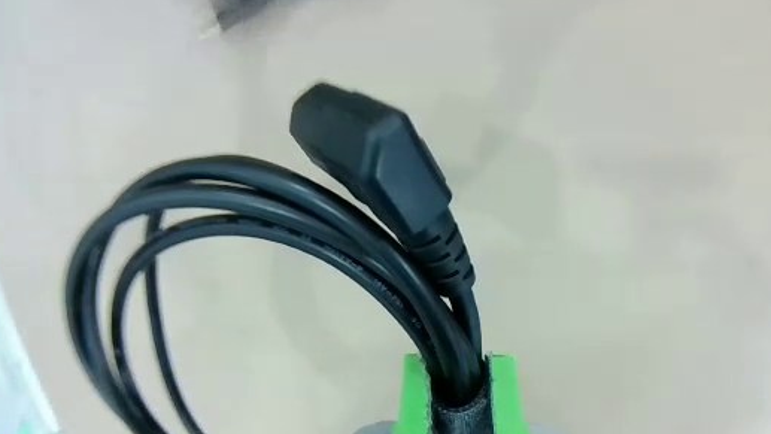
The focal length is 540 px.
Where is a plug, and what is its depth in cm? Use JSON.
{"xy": [355, 136], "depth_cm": 9.8}
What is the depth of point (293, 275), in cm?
29.3
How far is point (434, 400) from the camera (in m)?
0.138
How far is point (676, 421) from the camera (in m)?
0.364
